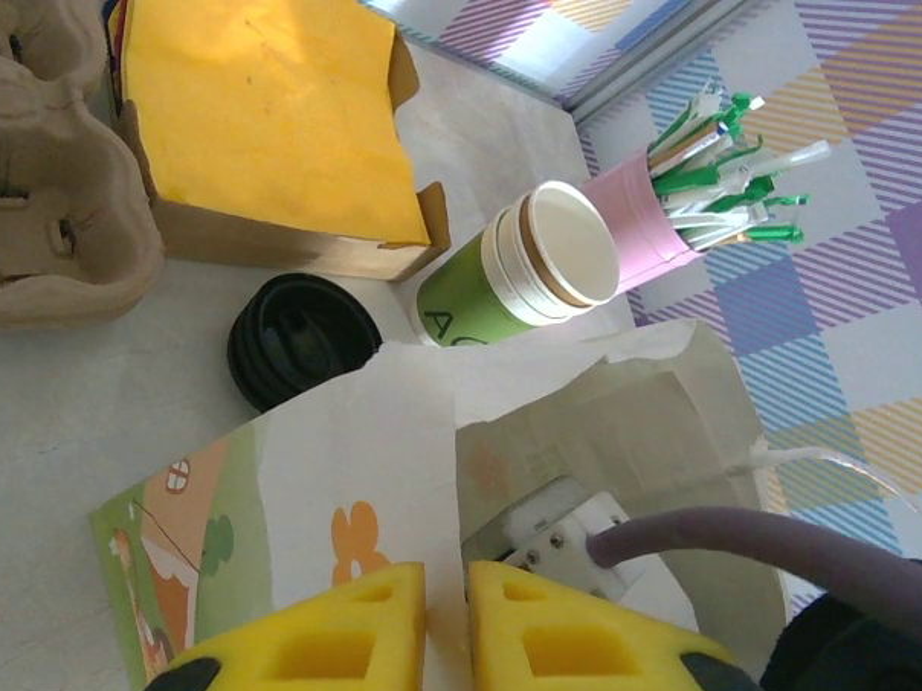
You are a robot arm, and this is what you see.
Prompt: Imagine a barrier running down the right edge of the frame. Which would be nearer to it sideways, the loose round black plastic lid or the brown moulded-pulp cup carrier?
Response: The loose round black plastic lid.

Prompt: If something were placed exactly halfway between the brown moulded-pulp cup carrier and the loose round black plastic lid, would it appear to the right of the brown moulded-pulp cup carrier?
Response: Yes.

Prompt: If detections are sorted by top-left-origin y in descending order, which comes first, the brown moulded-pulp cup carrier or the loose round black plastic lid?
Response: The loose round black plastic lid.

